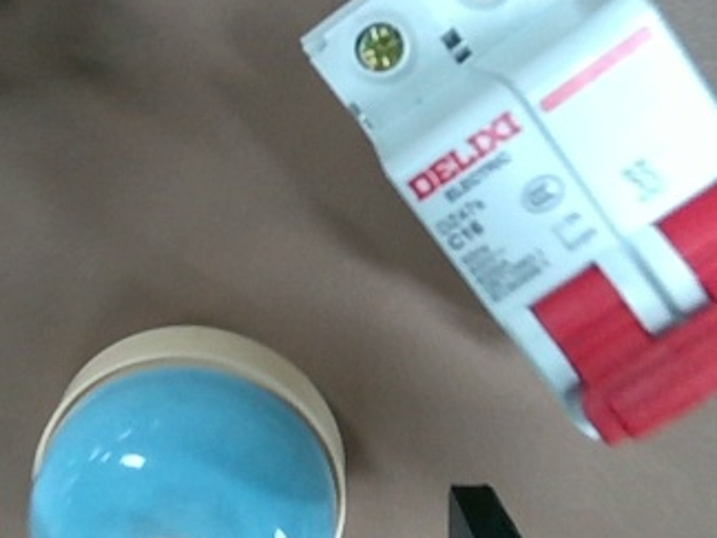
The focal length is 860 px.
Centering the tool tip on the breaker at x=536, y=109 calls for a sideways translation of 4.3 centimeters right.
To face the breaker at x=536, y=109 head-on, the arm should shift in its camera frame up.
